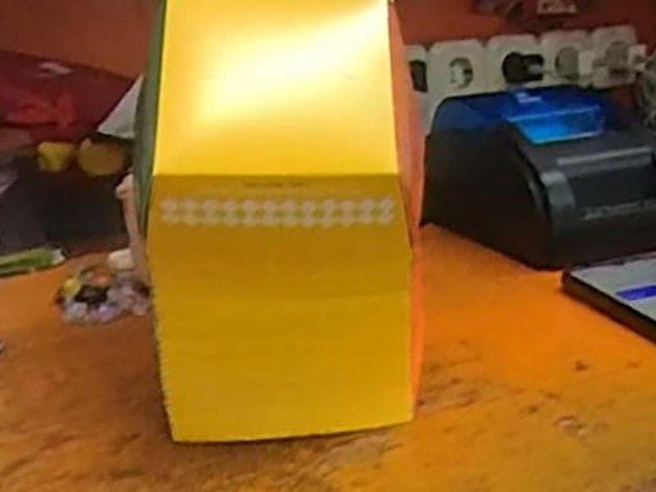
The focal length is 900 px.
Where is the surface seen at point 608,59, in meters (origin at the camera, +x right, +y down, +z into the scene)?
(0.395, -0.262, 1.244)

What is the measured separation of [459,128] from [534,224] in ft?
0.418

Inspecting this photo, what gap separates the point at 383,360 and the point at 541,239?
26.2cm

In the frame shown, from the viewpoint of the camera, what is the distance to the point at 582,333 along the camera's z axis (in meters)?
0.487

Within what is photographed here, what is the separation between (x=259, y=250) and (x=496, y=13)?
94.7 centimetres

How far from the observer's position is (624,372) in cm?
43.4

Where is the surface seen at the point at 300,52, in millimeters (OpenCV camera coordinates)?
(-12, -83, 383)

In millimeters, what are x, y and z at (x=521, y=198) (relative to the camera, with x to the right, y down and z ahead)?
(135, -33, 622)

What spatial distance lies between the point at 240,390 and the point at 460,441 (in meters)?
0.097

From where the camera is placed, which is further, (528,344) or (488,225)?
(488,225)

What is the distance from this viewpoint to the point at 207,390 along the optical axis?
1.276ft

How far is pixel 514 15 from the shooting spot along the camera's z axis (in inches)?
51.88

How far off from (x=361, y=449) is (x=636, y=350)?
168 mm

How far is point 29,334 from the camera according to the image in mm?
564

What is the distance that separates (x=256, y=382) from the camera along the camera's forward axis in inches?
15.29

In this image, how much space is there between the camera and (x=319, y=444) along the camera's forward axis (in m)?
0.384

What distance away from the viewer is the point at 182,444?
0.398 metres

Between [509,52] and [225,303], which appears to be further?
[509,52]

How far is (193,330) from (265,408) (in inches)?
1.86

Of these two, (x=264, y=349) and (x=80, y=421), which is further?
(x=80, y=421)

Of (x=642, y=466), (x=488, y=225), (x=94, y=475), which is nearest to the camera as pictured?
(x=642, y=466)

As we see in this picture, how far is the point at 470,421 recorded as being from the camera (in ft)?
1.296

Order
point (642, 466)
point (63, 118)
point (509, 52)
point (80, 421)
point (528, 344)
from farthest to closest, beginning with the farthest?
point (509, 52)
point (63, 118)
point (528, 344)
point (80, 421)
point (642, 466)
